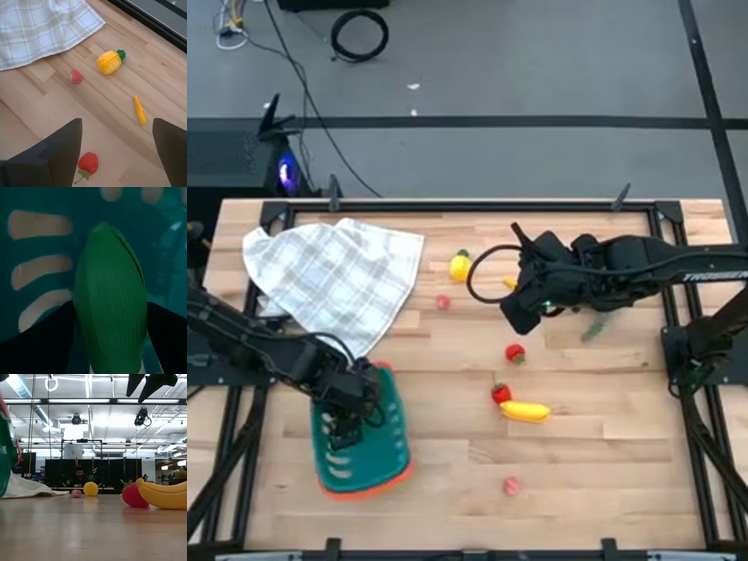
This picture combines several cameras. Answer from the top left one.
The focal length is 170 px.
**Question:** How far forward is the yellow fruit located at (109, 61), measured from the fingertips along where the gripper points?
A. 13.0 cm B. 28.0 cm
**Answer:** B

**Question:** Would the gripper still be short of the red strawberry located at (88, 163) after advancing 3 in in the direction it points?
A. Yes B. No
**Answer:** A

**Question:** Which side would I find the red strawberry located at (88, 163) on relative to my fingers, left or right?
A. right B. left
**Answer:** B

